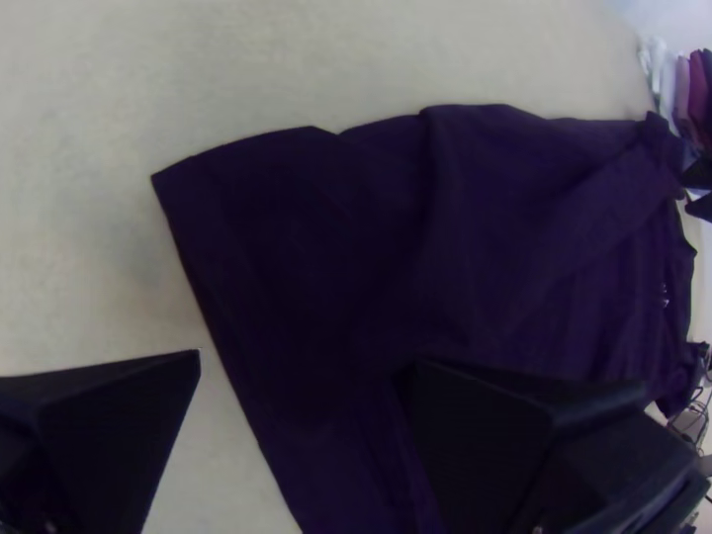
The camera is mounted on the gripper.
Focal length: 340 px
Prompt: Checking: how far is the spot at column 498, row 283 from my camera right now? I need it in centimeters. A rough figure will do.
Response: 17

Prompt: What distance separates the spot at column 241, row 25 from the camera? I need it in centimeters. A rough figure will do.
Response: 14

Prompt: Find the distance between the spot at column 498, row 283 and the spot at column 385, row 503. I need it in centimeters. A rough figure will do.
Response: 14

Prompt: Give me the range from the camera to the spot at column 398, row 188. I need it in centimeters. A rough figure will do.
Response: 16

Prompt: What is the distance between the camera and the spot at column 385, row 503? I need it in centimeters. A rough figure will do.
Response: 16

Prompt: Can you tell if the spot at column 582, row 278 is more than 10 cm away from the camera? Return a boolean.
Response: true

